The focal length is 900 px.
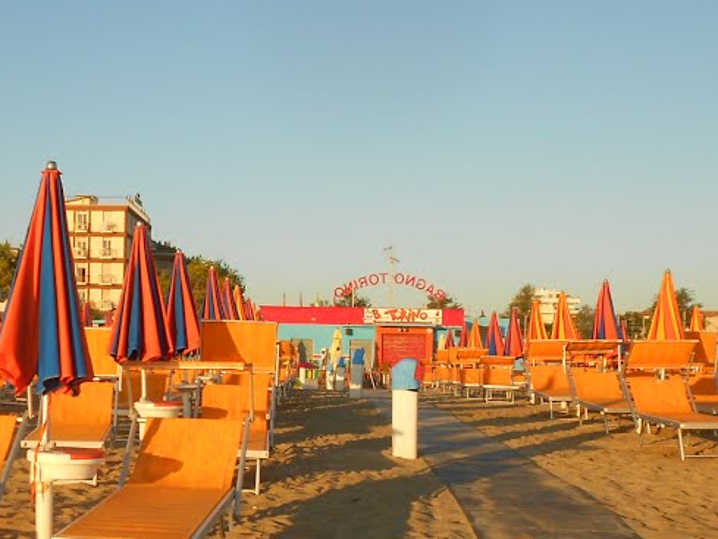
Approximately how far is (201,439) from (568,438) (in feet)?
25.2

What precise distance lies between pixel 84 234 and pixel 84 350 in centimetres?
6939

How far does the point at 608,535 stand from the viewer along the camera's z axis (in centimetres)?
613

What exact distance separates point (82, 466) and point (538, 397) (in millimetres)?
15999

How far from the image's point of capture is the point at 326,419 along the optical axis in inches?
548

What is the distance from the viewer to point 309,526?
5.99 meters

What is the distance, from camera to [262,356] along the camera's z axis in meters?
8.31

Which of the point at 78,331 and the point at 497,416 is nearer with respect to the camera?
the point at 78,331

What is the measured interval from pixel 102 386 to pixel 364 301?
59.2 meters

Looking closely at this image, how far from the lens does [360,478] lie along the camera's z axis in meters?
8.18

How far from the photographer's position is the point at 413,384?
1019 centimetres

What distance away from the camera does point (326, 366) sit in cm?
2493

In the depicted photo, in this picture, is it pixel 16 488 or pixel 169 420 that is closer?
pixel 169 420

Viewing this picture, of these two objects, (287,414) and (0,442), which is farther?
(287,414)

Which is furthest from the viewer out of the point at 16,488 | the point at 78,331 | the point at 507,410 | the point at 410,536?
the point at 507,410

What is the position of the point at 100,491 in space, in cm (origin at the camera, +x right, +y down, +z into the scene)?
(-207, 178, 688)

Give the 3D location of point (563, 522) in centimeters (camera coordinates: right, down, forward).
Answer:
(142, 179, 650)

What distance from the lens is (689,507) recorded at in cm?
736

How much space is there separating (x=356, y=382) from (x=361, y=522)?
17.2 meters

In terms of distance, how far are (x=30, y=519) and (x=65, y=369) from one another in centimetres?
161

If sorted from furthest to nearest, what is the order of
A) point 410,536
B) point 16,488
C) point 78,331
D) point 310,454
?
point 310,454 → point 16,488 → point 410,536 → point 78,331

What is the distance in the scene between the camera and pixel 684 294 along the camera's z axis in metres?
82.8

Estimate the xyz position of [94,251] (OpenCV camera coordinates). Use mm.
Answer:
(-21459, -1521, 71230)
